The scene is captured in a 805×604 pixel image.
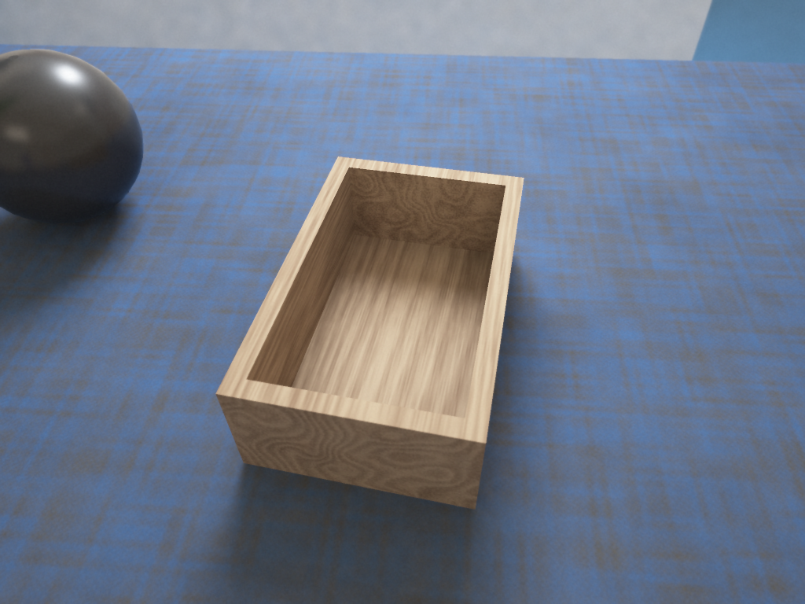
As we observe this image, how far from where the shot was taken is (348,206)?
23.3 cm

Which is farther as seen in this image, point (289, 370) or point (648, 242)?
point (648, 242)

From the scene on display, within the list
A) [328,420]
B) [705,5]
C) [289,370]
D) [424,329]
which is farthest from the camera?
[705,5]

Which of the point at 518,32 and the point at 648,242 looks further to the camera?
the point at 518,32

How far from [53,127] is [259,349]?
0.403 feet

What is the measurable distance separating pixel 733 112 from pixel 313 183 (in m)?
0.22

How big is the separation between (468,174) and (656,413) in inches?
4.04

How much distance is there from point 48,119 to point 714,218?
260mm

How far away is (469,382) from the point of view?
19.8 cm

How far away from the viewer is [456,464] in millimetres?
156

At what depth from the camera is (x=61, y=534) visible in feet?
0.55

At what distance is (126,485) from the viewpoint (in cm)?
17.8

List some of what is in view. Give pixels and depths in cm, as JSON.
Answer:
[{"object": "tray", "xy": [382, 333], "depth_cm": 21.3}]

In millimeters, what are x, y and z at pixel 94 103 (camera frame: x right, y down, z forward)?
(-113, -73, 227)

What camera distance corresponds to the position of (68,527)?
170mm

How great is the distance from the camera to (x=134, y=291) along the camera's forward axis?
0.765ft

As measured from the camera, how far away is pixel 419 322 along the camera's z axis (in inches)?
8.51

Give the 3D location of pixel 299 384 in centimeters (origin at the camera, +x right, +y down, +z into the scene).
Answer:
(-3.3, 2.7, 19.9)
